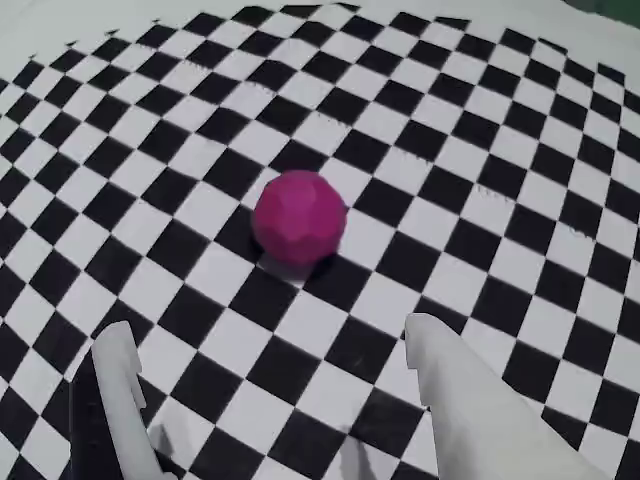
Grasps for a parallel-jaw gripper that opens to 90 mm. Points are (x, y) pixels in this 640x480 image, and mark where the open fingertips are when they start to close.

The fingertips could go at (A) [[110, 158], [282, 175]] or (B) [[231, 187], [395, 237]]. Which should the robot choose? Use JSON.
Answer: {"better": "B", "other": "misses"}

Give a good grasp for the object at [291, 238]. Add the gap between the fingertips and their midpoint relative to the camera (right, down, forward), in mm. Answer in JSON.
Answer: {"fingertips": [[228, 237], [373, 234]], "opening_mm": 54, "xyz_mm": [-22, 0, 203]}

